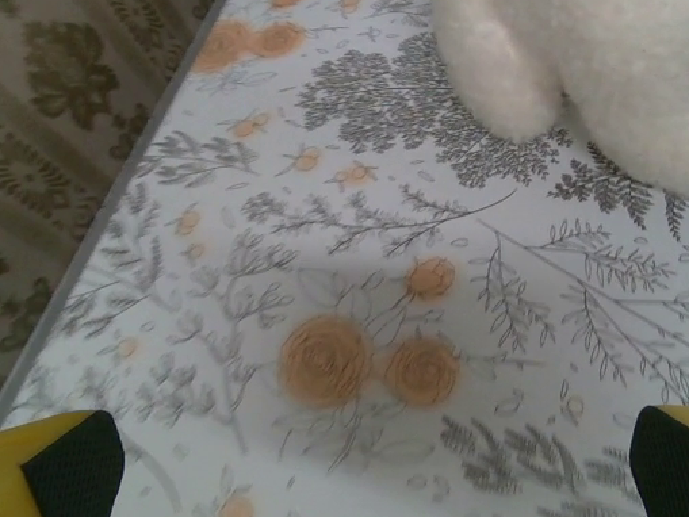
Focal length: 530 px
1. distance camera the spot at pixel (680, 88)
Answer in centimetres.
16.9 centimetres
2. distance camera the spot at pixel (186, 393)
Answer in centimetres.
23.1 centimetres
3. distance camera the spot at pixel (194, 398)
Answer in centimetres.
22.9 centimetres
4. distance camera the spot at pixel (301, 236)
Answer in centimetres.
25.1 centimetres
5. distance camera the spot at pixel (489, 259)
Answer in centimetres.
22.0 centimetres
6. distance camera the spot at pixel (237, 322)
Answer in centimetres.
24.0 centimetres
